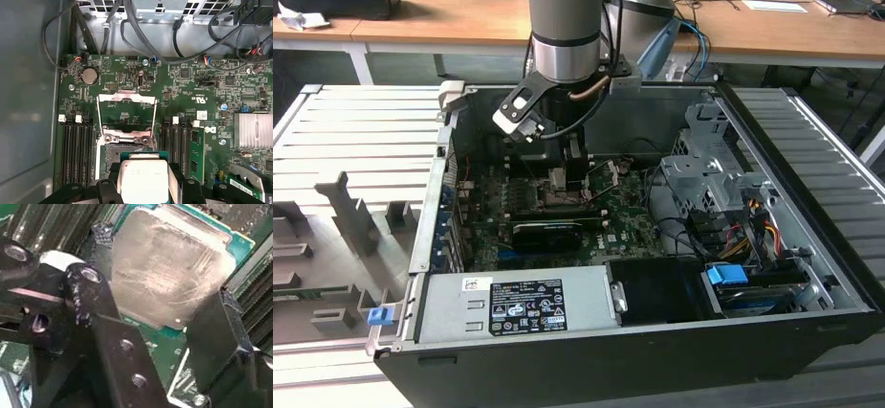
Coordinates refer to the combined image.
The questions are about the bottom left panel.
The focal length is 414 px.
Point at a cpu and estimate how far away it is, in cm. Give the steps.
Position in the image: (169, 264)
Opposite edges: (113, 234), (214, 292)
Size in the image = √((214 - 113)² + (292 - 234)²) = 116 px
Real size ≈ 4.2 cm
Depth = focal length · real size / size in the image = 414 · 4.2 / 116 = 15.0 cm
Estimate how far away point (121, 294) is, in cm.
15.1
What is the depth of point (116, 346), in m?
0.085
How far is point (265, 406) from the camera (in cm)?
9.5
